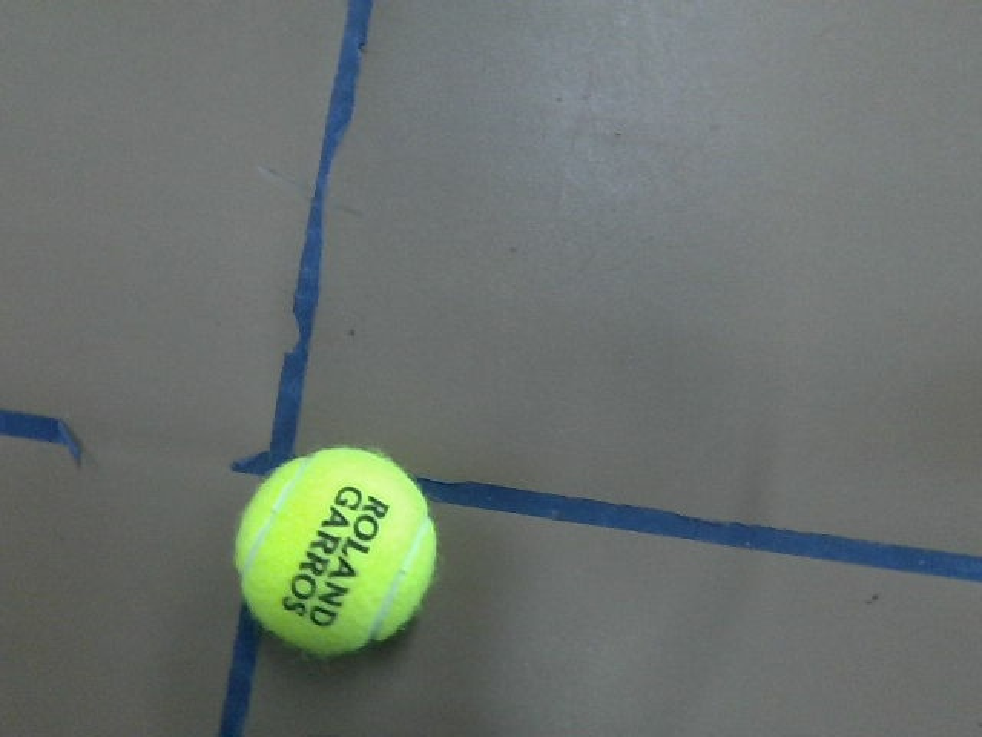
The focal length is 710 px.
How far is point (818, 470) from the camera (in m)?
0.289
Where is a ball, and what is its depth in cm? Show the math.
Pixel: (335, 544)
Endpoints: (241, 580), (432, 521)
Span in pixels = sqrt((432 - 241)^2 + (580 - 521)^2) = 200 px
Physical span ≈ 6.5 cm
Depth = focal length * physical span / span in pixels = 710 * 6.5 / 200 = 23.1 cm
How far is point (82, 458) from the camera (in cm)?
29.1
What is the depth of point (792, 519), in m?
0.287
